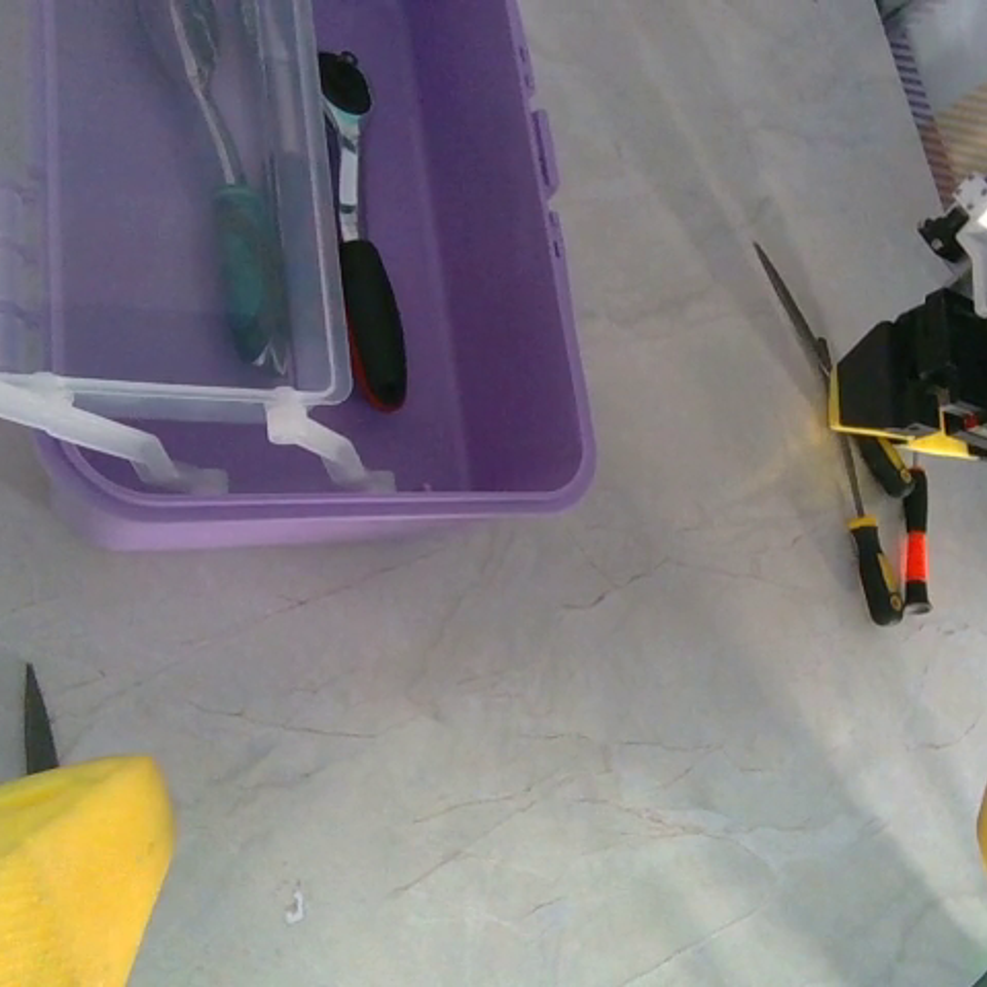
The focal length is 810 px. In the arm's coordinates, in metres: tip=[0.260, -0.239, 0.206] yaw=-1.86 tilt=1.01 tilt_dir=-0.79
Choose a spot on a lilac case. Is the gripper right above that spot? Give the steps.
Lilac case: at (564, 330)
Going straight down, the gripper lands at: (184, 816)
Error right in the image ≈ 0.078 m
Error up in the image ≈ 0.151 m
Image right, in the arm's axes = (cos(yaw), sin(yaw)) = (cos(-1.86), sin(-1.86)) = (-0.285, -0.958)
Image up, in the arm's axes = (-sin(yaw), cos(yaw)) = (0.958, -0.285)
Move = error right × image right + error up × image up = 0.078 × (-0.285, -0.958) + 0.151 × (0.958, -0.285) = (0.122, -0.118) m
Target = tip + move = (0.260, -0.239) + (0.122, -0.118) = (0.382, -0.357) m
Distance to move = √(0.122² + (-0.118)²) = 0.170 m
Lined up (within 0.02 m)? 0.170 ≥ 0.02, so no
